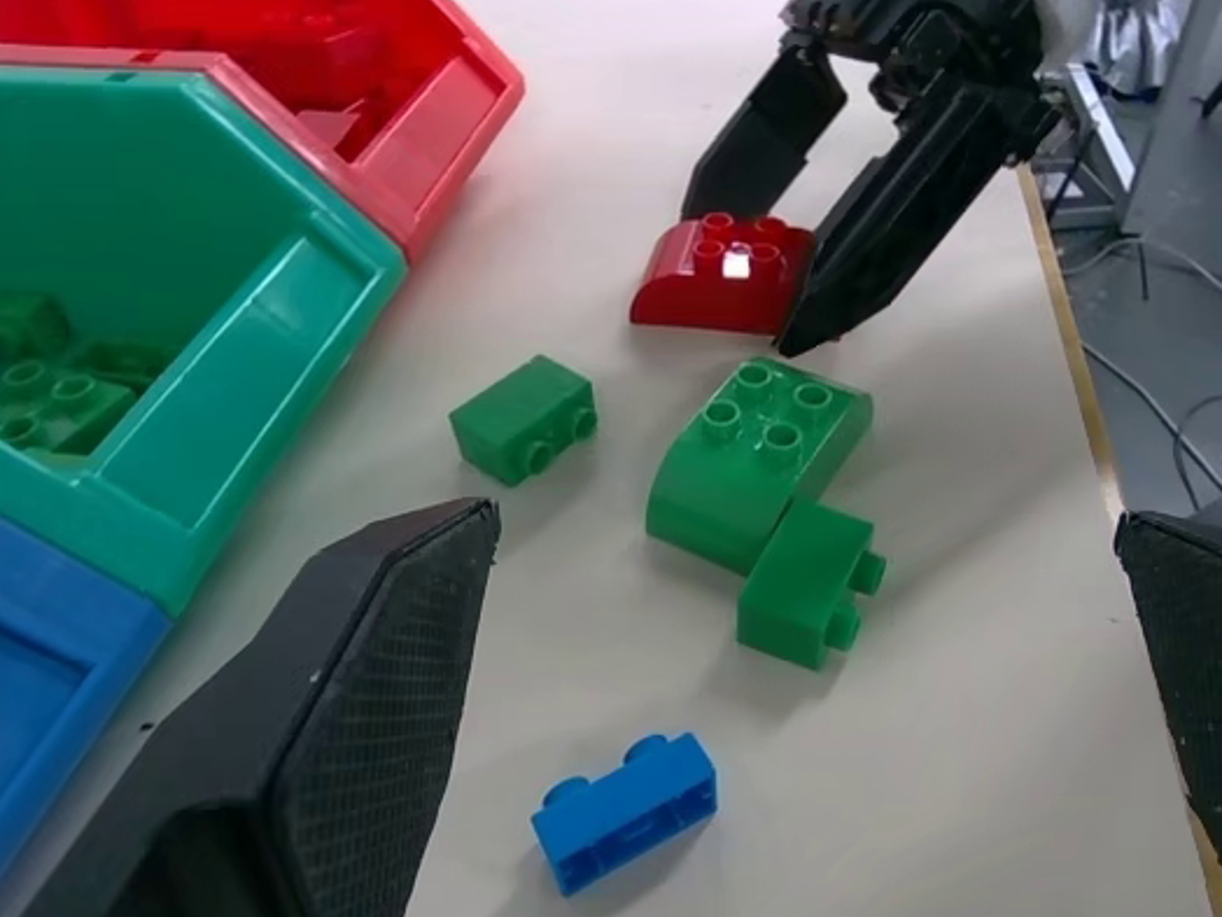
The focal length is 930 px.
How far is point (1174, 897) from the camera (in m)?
0.153
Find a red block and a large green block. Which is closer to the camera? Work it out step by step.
Red block: pixel (724, 274), depth ~ 25.6 cm
Large green block: pixel (770, 439), depth ~ 21.6 cm
Comparison: 21.6 < 25.6
Closer to the camera: large green block
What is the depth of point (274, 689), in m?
0.063
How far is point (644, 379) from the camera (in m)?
0.256
